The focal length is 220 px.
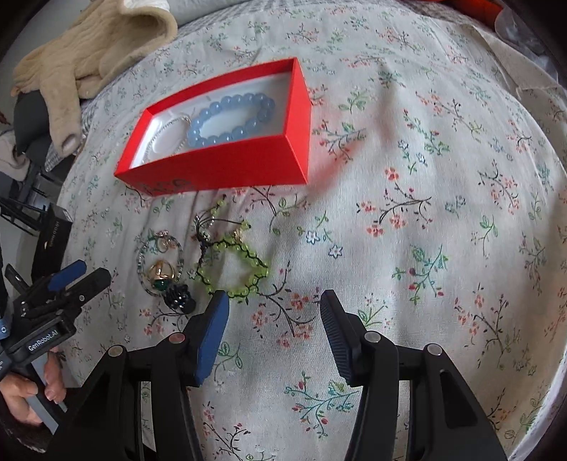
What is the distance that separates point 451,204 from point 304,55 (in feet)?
0.860

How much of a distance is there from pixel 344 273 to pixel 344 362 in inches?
2.79

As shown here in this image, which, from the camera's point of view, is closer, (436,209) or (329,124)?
(436,209)

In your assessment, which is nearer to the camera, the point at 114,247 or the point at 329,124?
the point at 329,124

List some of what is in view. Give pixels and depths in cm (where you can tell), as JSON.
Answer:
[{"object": "beige knitted garment", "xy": [87, 44]}, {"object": "red box", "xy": [219, 170], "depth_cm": 15.4}, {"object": "dark box", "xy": [50, 237]}, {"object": "green bead bracelet", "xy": [239, 266]}, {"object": "thin silver bracelet", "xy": [168, 132]}, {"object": "dark green chain bracelet", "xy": [159, 259]}]

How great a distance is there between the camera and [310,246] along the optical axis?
14.6cm

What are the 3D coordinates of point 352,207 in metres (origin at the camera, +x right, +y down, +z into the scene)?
(0.047, -0.016, 0.146)

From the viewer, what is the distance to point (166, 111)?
0.194 m

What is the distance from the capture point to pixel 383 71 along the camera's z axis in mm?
181

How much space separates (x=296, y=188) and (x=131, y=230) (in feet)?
0.625

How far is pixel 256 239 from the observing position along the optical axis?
0.516ft

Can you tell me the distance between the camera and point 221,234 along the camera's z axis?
16.8 cm

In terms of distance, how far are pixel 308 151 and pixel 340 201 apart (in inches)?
2.03

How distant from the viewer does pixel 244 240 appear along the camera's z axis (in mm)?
159

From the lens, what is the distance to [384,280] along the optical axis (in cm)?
12.8

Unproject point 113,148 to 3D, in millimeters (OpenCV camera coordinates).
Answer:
(-292, -147, 276)

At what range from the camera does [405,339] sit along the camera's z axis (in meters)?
0.111

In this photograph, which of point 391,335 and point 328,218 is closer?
point 391,335
